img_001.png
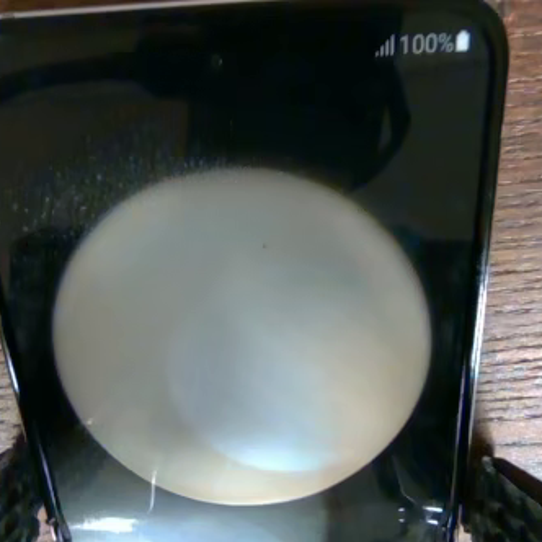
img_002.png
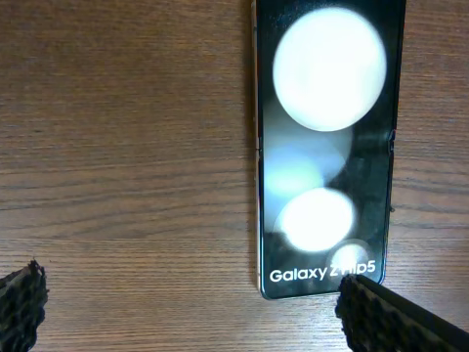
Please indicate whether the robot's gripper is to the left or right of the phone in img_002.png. left
